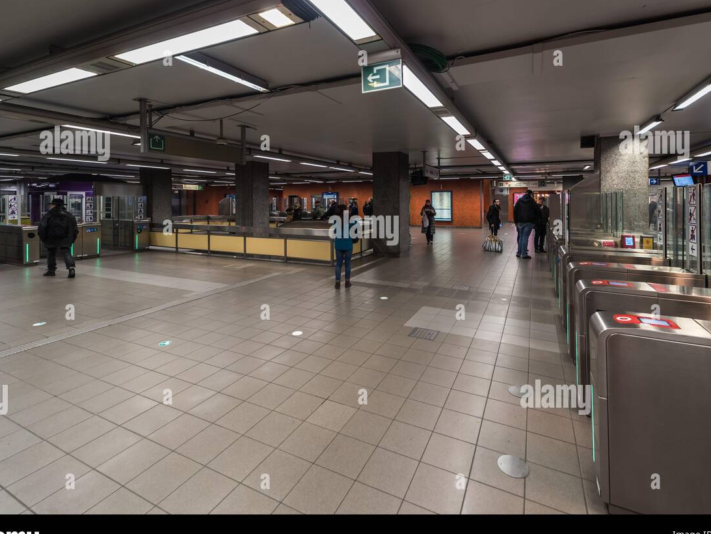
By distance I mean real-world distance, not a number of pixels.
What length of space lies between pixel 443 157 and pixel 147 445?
42.0ft

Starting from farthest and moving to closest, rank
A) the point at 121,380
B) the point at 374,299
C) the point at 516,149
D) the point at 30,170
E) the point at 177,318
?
the point at 30,170
the point at 516,149
the point at 374,299
the point at 177,318
the point at 121,380

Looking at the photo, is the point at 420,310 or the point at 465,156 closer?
the point at 420,310

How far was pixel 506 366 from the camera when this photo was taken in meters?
3.72

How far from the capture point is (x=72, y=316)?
5.39 meters

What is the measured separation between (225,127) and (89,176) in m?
16.1

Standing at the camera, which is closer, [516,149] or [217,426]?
[217,426]

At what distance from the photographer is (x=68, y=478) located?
2239mm

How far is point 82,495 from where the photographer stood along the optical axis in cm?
211

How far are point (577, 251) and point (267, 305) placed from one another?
4.62 metres

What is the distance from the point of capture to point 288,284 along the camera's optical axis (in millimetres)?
7637

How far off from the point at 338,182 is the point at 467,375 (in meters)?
22.9

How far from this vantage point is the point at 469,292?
681 cm

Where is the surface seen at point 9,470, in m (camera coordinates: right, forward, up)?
(-2.06, 2.32, -1.21)

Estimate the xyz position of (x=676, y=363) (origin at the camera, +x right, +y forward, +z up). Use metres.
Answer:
(1.52, 1.75, -0.45)

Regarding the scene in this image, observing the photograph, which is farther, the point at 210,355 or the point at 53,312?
the point at 53,312

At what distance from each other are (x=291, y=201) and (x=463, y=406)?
24041 millimetres

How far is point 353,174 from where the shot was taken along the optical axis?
69.1 feet

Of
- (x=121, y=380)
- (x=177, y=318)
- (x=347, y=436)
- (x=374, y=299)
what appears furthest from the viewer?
(x=374, y=299)

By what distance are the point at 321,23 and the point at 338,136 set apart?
6007mm

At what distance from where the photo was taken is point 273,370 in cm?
366

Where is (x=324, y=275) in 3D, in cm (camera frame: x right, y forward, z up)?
(-70, 863, -19)

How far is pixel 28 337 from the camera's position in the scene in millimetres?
4555
